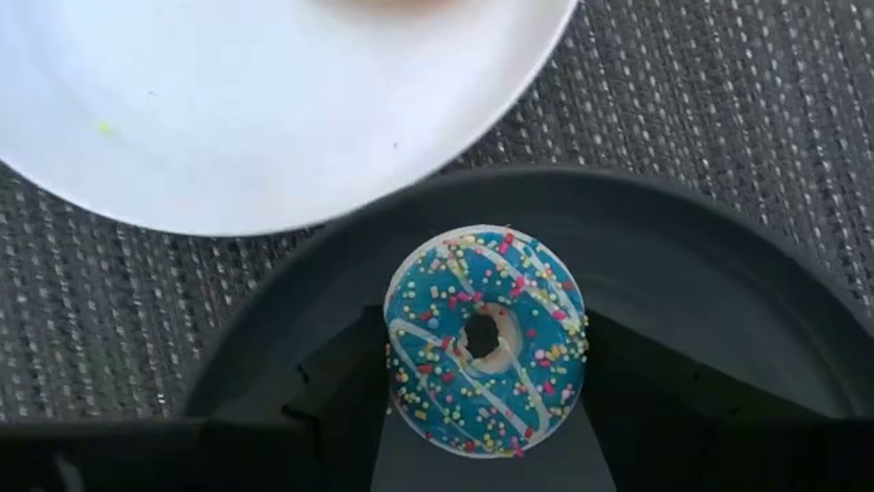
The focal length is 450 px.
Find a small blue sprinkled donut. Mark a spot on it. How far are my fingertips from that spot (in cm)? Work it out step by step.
Where the fingertips would meet: at (482, 325), depth ≈ 10.9 cm
Small blue sprinkled donut: at (485, 340), depth ≈ 9.2 cm
Ahead = object depth - fingertip depth = 9.2 - 10.9 = -1.7 cm
Right of the fingertips ≈ -0.1 cm
Down from the fingertips ≈ 0.0 cm
Total distance = √(ahead² + right² + down²) = √((-1.7)² + (-0.1)² + 0.0²) = 1.7 cm
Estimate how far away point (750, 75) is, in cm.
13.6
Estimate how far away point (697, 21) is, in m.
0.136
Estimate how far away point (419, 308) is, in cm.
9.1
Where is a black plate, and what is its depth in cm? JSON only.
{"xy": [710, 294], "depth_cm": 12.1}
